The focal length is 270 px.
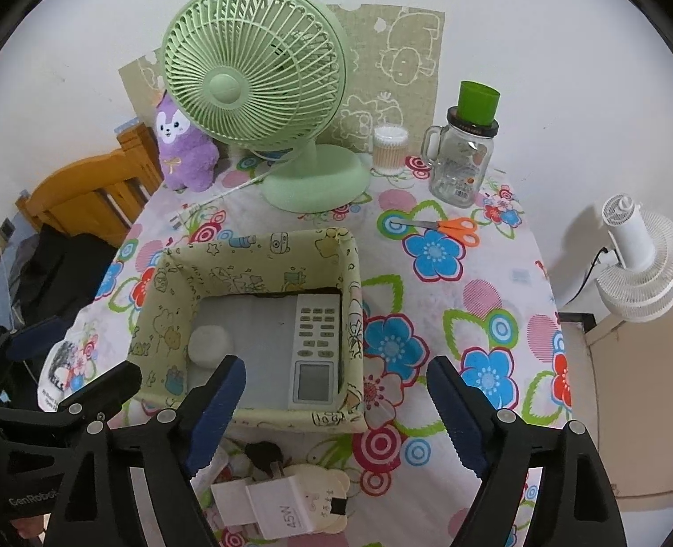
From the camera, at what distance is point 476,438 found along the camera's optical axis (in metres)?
0.064

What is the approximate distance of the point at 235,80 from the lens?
19.2cm

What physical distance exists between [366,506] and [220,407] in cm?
20.3

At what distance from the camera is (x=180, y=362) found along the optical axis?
0.791 ft

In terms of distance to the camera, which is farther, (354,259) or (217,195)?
(217,195)

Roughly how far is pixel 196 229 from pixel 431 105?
43.9 centimetres

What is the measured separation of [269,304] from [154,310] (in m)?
0.128

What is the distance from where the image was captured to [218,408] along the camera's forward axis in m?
0.081

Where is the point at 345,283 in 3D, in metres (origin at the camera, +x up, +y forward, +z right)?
(-0.008, 0.222, 0.007)

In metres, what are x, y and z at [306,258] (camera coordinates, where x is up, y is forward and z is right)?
(0.014, 0.249, -0.027)

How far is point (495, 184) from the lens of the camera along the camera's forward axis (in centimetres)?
41.6

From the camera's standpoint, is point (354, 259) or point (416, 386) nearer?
point (354, 259)

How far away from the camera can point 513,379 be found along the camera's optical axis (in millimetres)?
236

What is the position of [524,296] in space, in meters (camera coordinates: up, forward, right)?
(-0.027, 0.290, 0.240)

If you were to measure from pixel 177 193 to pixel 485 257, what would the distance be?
1.794 ft

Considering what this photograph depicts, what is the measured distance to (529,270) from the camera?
1.022 feet

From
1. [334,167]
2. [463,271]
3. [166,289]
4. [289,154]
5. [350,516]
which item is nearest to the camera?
[350,516]

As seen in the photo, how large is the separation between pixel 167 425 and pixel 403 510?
0.234 m

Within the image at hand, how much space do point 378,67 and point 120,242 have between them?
0.920 m

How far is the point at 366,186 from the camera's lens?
16.10 inches

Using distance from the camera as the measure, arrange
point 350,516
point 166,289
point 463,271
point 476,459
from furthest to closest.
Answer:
point 463,271 → point 166,289 → point 350,516 → point 476,459

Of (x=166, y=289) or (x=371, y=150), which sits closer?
(x=166, y=289)

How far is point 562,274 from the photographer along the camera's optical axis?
2.208ft
